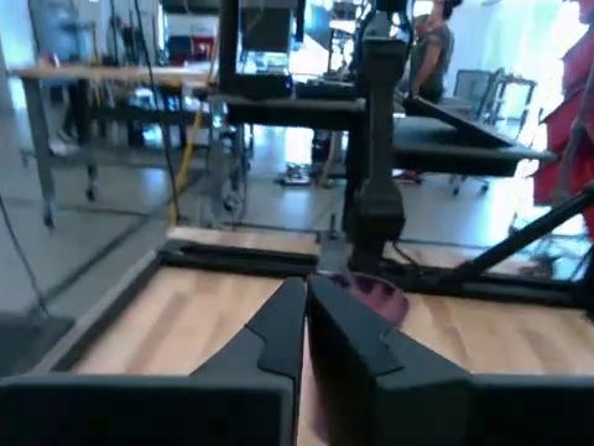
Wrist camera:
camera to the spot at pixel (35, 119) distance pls 253.4 cm.
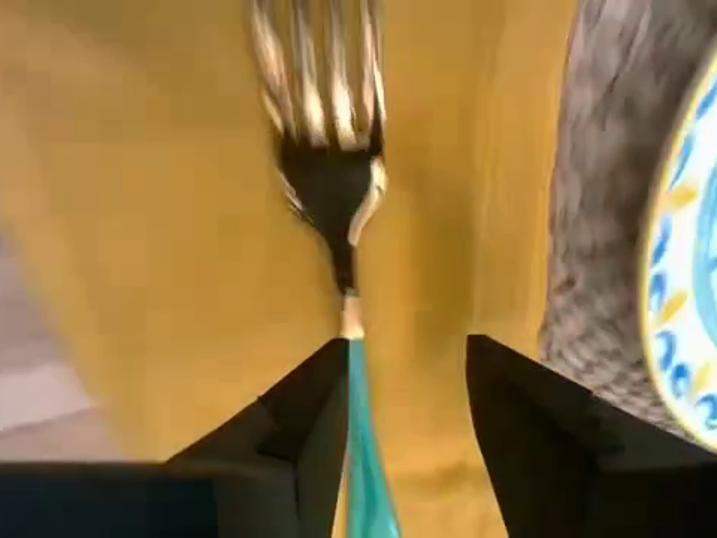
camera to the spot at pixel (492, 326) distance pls 14.7 cm.
